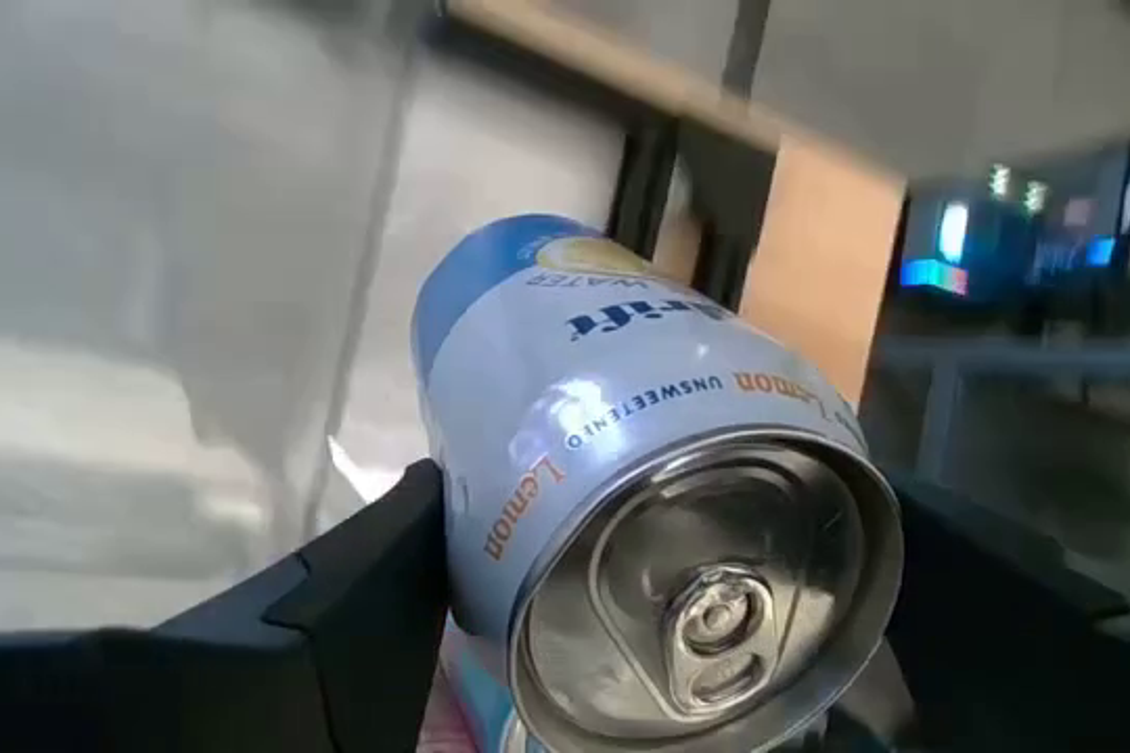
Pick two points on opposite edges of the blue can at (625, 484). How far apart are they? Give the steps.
Physical size: about 5.7 cm
Edge pixels: (447, 503), (870, 460)
Apparent size = sqrt((870 - 447)^2 + (503 - 460)^2) = 425 px
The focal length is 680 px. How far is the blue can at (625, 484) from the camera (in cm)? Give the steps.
Depth = focal length * physical size / apparent size = 680 * 5.7 / 425 = 9.1 cm
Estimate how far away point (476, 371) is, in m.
0.11
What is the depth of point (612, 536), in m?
0.09
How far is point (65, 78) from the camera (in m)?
0.25
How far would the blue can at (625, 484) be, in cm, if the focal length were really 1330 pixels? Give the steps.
Depth = focal length * physical size / apparent size = 1330 * 5.7 / 425 = 17.8 cm
